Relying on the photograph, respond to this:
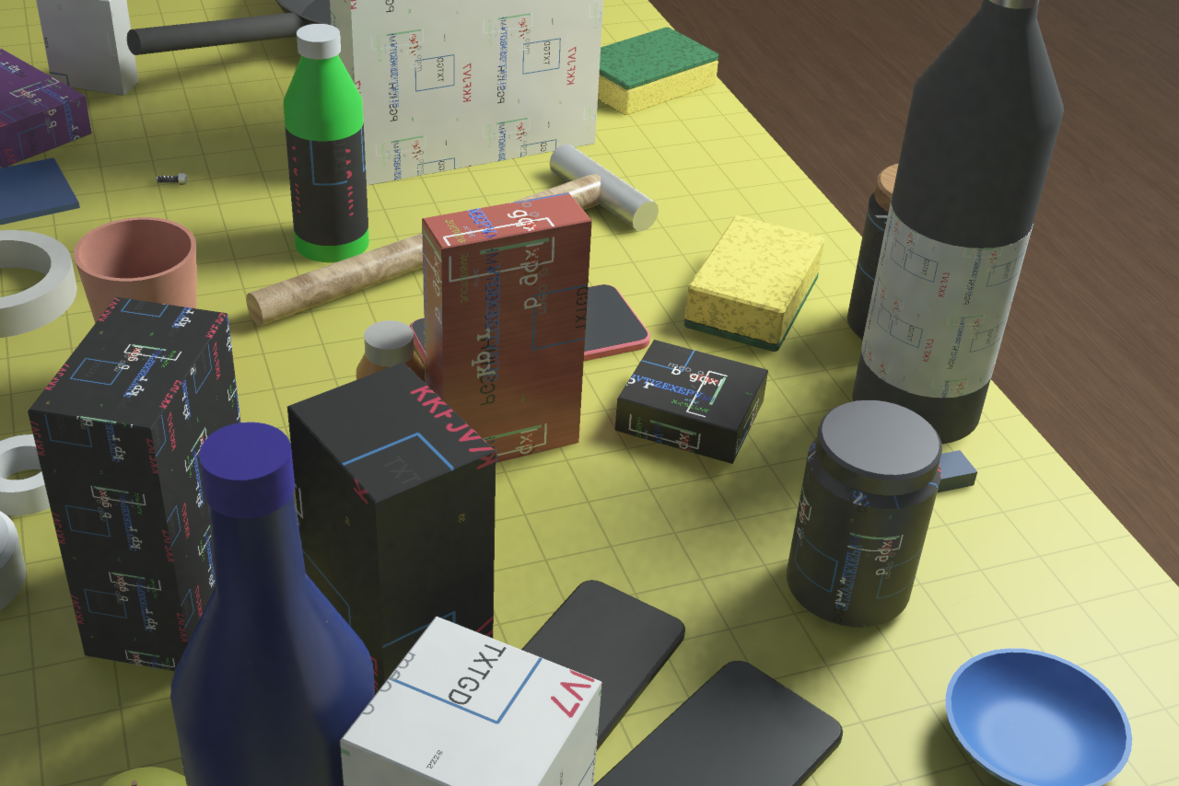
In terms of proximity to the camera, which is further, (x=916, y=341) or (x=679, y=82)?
(x=679, y=82)

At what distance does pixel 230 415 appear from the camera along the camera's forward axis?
80.5 cm

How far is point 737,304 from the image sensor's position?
3.462 feet

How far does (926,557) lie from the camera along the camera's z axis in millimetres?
908

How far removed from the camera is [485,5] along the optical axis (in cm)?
117.2

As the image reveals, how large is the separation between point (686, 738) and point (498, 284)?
0.281 m

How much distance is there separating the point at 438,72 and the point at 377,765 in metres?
0.762

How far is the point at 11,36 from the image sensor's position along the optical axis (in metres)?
1.406

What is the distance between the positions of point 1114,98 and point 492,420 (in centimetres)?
231.3

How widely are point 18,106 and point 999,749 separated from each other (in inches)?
36.09

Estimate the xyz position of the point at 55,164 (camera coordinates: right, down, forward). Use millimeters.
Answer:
(-435, -187, 1214)

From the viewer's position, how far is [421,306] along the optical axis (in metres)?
1.090

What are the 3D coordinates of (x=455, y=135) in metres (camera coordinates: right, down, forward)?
(-0.111, -0.213, 1.230)

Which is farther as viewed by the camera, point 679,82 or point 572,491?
point 679,82

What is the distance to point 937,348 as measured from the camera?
3.101 ft

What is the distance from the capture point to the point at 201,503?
2.560 feet

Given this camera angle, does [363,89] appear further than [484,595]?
Yes
